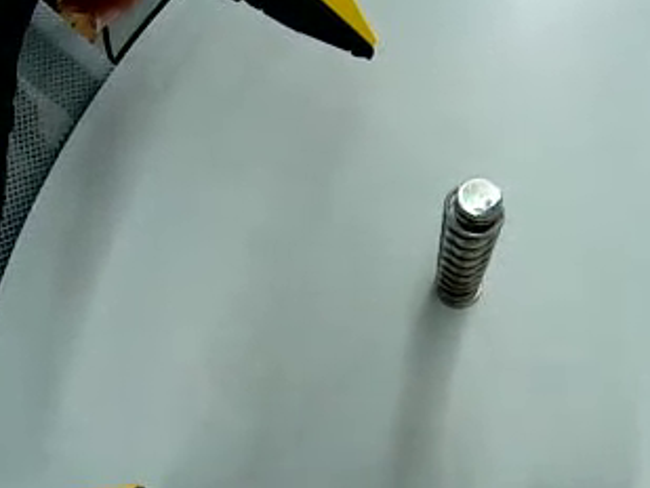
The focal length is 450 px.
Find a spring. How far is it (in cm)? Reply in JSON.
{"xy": [470, 224], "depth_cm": 10.7}
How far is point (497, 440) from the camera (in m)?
0.141
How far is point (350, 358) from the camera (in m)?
0.153
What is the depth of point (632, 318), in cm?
15.3
